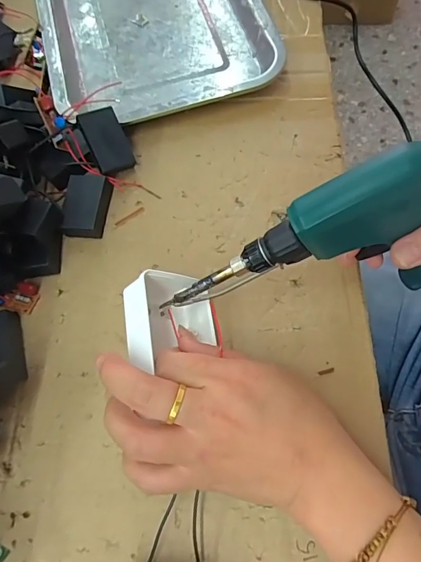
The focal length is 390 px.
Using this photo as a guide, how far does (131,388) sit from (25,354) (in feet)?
0.449

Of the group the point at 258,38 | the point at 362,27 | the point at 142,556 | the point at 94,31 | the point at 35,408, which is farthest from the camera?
the point at 362,27

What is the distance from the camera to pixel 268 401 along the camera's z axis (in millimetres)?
205

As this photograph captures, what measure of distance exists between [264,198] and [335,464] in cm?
20.2

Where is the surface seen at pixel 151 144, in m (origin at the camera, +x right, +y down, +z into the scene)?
(-0.050, -0.122, 0.352)

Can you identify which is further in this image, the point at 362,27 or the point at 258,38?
the point at 362,27

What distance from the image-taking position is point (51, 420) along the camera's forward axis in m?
0.277

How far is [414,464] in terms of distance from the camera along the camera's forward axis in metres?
0.353

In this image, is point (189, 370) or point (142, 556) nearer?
point (189, 370)

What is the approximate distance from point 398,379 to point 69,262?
1.139ft

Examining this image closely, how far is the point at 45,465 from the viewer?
26.9cm

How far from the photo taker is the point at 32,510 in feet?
0.853

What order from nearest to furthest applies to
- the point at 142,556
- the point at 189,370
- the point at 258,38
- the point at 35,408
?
the point at 189,370
the point at 142,556
the point at 35,408
the point at 258,38

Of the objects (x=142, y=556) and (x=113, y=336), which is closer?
(x=142, y=556)

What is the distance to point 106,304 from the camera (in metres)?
0.304

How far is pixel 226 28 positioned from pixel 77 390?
364mm

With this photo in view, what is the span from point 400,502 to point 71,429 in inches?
8.06

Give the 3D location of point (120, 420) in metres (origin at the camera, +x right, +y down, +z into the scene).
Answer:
(-0.044, 0.070, 0.207)

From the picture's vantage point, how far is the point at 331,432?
0.209 metres

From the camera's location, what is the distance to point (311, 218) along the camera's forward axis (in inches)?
7.96

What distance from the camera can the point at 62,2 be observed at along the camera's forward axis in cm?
43.0

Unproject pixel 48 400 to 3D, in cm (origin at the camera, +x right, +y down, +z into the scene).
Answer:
(-10.6, 8.0, 28.2)

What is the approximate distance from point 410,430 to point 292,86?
35.1 cm
